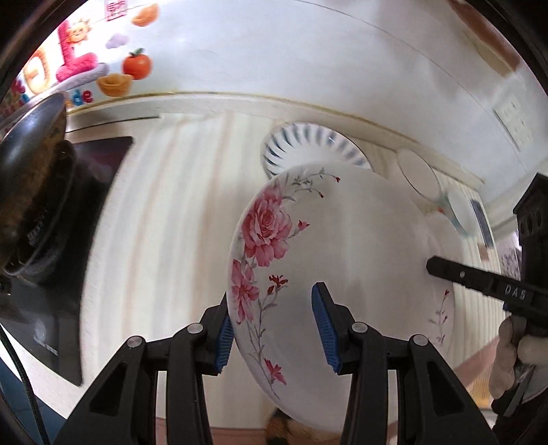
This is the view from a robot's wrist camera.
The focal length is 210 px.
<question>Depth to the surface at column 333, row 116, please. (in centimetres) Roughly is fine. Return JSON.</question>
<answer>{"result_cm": 32}</answer>
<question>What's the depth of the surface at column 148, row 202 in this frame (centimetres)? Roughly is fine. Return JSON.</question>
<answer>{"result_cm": 23}</answer>
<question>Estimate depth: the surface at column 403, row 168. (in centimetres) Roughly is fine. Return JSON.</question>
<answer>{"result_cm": 28}</answer>
